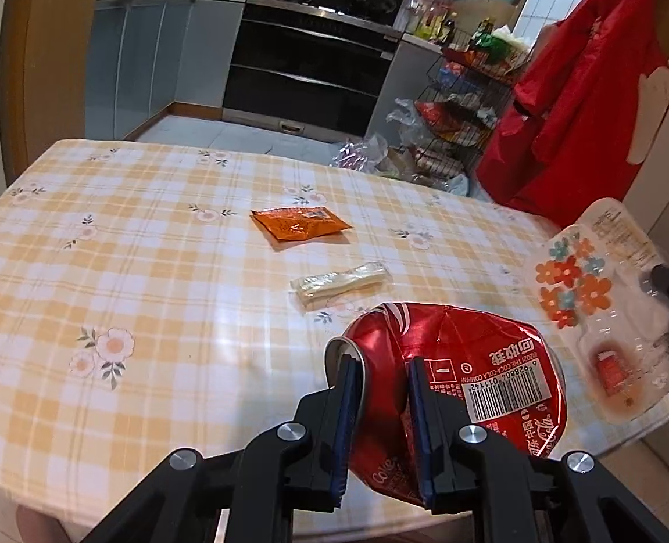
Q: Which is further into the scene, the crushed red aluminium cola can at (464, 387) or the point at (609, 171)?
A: point at (609, 171)
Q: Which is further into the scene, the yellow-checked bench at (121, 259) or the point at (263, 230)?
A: point at (263, 230)
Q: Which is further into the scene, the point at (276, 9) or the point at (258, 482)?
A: point at (276, 9)
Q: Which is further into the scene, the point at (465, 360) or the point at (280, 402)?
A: point at (280, 402)
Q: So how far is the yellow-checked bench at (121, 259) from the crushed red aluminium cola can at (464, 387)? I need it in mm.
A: 375
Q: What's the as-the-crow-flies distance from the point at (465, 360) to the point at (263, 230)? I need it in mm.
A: 372
